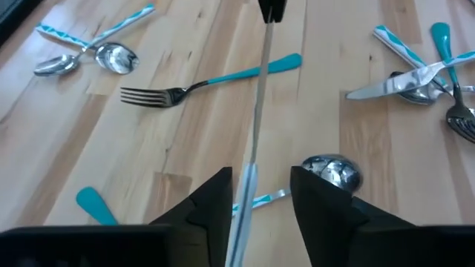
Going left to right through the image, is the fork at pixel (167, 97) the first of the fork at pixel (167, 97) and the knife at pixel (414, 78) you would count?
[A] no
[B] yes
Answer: [B]
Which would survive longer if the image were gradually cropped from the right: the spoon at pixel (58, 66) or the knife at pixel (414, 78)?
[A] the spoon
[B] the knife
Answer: [A]
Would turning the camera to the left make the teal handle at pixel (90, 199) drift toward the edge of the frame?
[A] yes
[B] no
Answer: [B]
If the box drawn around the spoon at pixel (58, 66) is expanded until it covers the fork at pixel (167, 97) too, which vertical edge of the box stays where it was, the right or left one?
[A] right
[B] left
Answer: [B]
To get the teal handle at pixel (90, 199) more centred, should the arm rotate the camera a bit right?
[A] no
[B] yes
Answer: [A]
